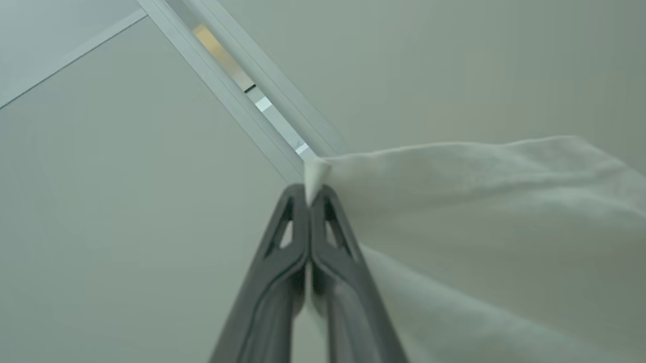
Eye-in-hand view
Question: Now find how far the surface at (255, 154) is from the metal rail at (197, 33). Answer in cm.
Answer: 15.6 cm

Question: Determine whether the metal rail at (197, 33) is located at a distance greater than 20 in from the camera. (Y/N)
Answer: N

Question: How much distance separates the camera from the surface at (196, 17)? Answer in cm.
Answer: 42.6 cm

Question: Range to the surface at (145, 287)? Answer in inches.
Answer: 13.9 in

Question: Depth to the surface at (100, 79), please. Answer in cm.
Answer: 40.4 cm

